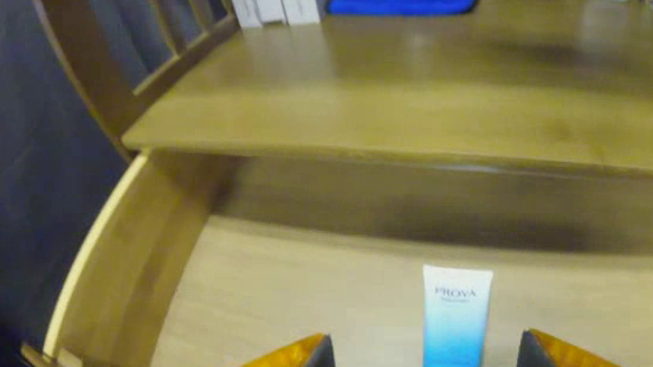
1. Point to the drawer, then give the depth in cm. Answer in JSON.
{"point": [127, 279], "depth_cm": 25}
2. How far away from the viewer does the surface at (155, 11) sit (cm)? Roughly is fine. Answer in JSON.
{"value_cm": 28}
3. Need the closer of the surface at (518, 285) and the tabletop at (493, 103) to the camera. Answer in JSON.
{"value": "tabletop at (493, 103)"}
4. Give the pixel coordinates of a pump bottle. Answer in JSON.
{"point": null}
